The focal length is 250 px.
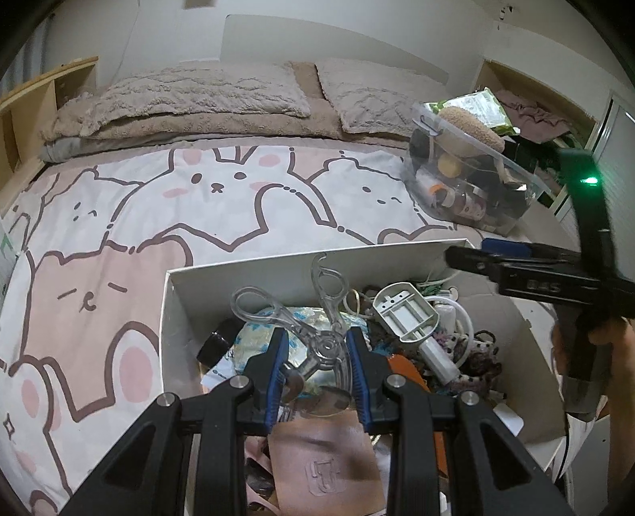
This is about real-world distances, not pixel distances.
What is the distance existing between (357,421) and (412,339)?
94 mm

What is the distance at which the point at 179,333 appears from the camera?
5.96 inches

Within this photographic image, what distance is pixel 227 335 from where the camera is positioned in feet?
0.606

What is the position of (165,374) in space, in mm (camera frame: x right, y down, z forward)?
(-85, 64, 108)

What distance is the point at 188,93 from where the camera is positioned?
484 mm

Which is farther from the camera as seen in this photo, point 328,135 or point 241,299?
point 328,135

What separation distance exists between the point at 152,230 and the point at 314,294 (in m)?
0.273

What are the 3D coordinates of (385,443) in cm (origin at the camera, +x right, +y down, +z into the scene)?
(5.0, 13.2, 13.5)

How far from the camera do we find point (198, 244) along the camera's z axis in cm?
31.7

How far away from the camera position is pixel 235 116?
1.811 ft

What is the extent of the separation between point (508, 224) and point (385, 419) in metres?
0.698

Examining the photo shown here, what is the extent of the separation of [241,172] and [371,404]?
46.6 cm

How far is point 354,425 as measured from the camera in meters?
0.125

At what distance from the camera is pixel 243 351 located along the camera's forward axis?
16.5 centimetres

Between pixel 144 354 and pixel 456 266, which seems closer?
pixel 456 266

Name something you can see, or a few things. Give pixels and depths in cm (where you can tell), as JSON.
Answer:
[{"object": "white box", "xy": [253, 274], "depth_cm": 18.2}, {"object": "clear plastic tub", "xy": [470, 185]}]

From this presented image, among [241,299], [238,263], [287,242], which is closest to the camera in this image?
[238,263]

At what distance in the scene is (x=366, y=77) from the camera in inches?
28.09
